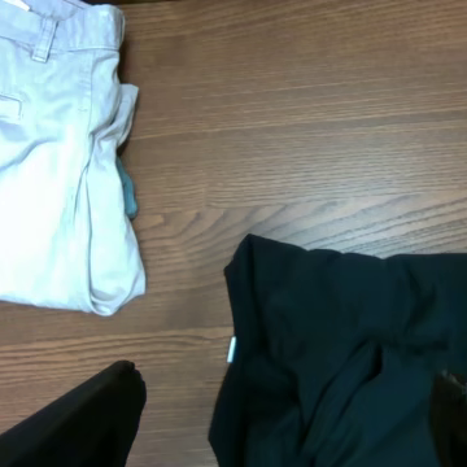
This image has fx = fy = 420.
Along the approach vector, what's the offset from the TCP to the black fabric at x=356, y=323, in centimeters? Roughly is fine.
It's 27 cm.
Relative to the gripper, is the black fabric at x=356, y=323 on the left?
No.
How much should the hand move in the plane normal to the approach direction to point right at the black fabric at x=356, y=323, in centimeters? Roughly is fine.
You'd move 7 cm to the right and 20 cm down.
